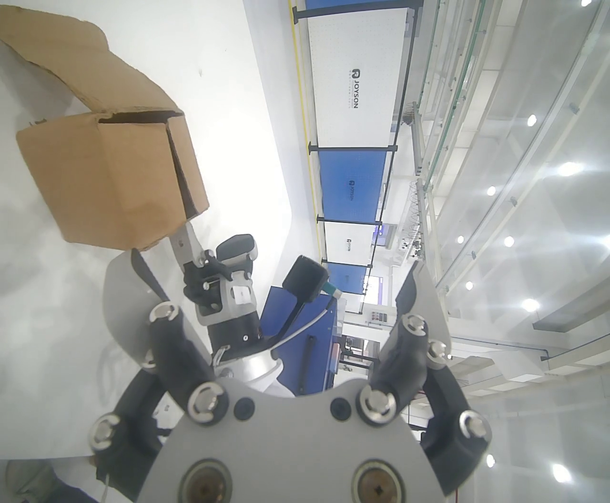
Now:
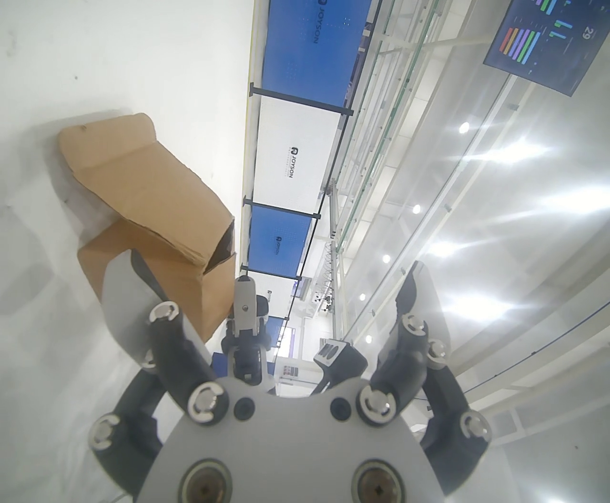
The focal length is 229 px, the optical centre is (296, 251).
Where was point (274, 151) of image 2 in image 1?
[333, 81]
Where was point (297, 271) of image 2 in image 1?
[376, 216]
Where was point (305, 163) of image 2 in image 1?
[371, 86]
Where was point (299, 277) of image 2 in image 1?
[379, 222]
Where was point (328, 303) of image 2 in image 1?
[416, 248]
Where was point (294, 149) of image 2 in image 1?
[355, 72]
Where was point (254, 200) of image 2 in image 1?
[320, 144]
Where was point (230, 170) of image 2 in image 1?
[236, 73]
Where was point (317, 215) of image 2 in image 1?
[393, 147]
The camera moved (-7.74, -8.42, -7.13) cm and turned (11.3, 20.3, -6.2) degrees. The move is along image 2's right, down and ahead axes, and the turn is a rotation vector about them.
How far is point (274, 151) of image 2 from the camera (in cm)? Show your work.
In image 1: (333, 81)
Lens distortion: small
With the camera's turn undone = (333, 81) rotated by (-11.3, -20.3, 6.2) degrees = (265, 144)
Disparity in x = 265 - 274 = -9 px, too small to triangulate
Estimated depth ≈ 296.7 cm
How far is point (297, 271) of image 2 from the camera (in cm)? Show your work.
In image 1: (376, 216)
Lens distortion: small
With the camera's turn undone = (376, 216) rotated by (-11.3, -20.3, 6.2) degrees = (292, 267)
Disparity in x = 292 - 297 = -5 px, too small to triangulate
Estimated depth ≈ 418.2 cm
